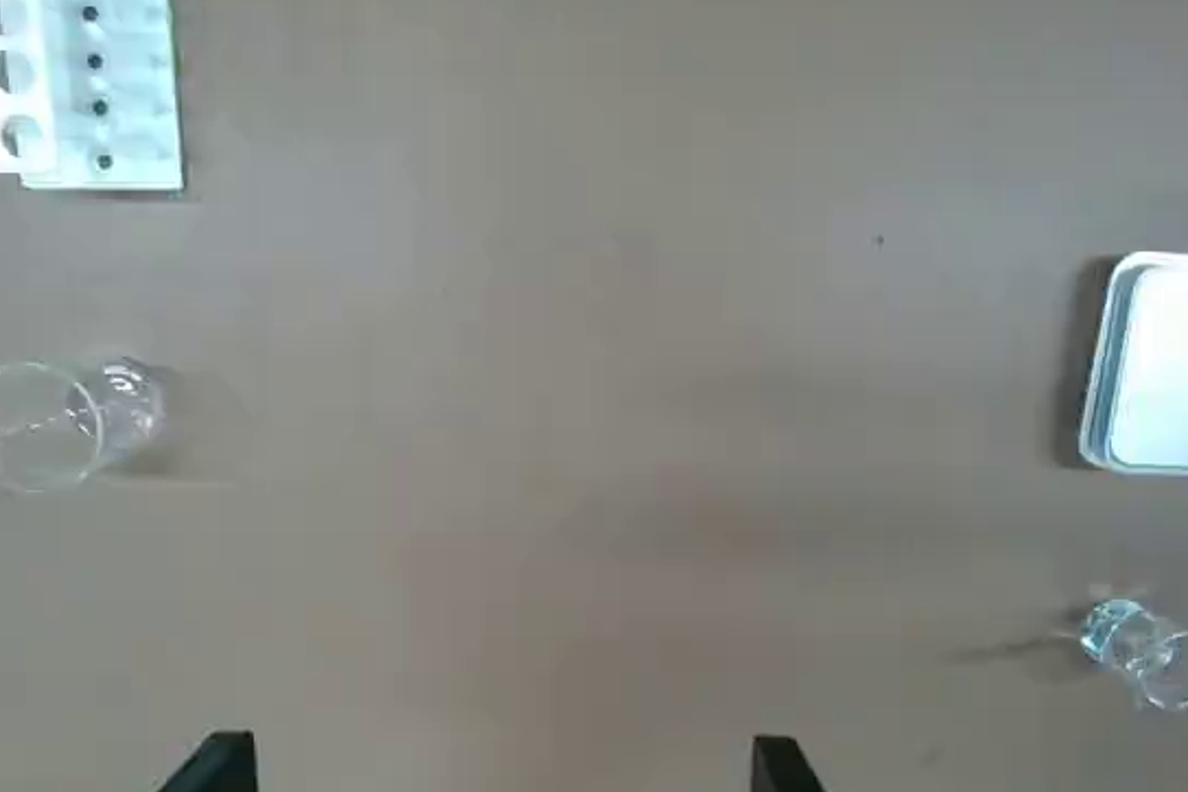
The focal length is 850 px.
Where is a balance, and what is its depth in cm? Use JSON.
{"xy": [1175, 368], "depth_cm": 57.1}
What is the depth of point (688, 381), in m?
0.60
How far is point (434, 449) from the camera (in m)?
0.60
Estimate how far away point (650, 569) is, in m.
0.62
